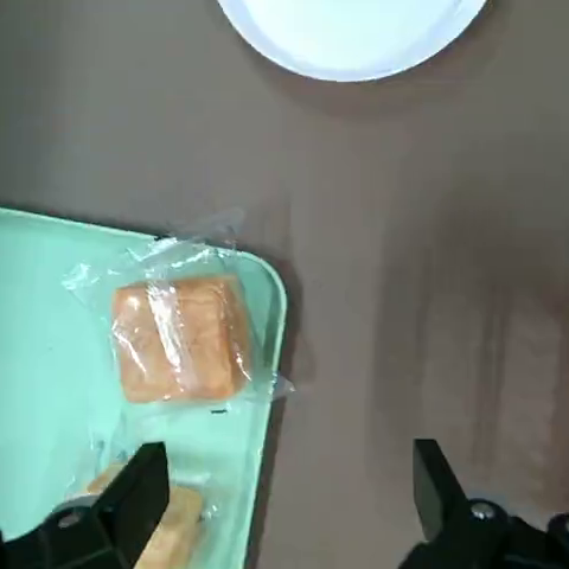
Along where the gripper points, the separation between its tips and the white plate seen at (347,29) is 16.0 centimetres.
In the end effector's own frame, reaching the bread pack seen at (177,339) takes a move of 7.6 centimetres to the left, 1.0 centimetres up and 11.8 centimetres forward.
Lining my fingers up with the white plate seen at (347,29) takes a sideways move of 2.6 centimetres to the right.
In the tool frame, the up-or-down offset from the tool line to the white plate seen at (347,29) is 20.2 centimetres up.
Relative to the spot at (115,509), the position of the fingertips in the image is higher.
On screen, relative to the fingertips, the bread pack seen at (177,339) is higher.
